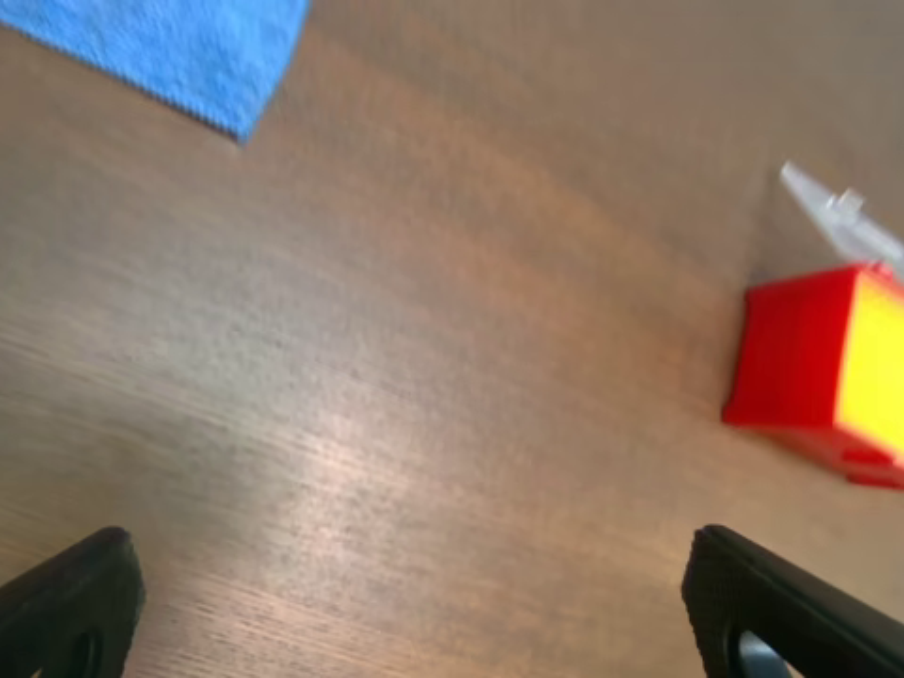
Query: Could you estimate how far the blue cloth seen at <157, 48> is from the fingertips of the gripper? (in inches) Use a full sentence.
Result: Right now, the blue cloth seen at <157, 48> is 9.1 in from the gripper tips.
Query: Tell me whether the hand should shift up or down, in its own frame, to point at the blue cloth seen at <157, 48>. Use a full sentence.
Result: To aim directly at the blue cloth seen at <157, 48>, the end effector must shift, in its own frame, up.
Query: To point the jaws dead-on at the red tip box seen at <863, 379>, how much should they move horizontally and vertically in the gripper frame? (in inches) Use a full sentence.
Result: In the gripper's own frame, pointing the fingers straight at the red tip box seen at <863, 379> calls for a shift of 8.6 in to the right and 3.0 in down.
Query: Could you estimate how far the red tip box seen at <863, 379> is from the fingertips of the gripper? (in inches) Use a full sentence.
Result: Right now, the red tip box seen at <863, 379> is 12.2 in from the gripper tips.
